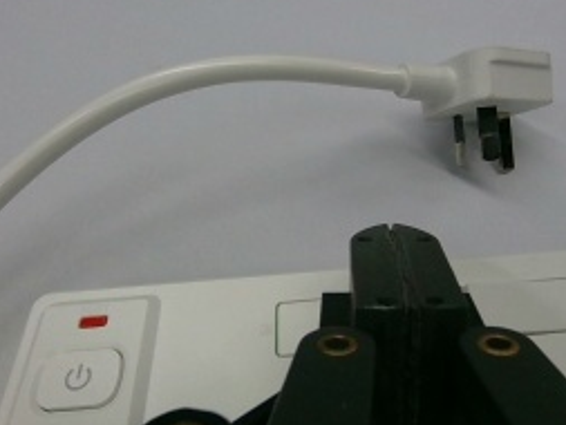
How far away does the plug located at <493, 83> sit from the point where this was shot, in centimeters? Approximately 14.6 centimeters
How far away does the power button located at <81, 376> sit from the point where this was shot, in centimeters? Approximately 10.7 centimeters
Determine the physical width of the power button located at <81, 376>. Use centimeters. Approximately 1.7 centimeters
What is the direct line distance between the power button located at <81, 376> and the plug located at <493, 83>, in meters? Approximately 0.134 meters
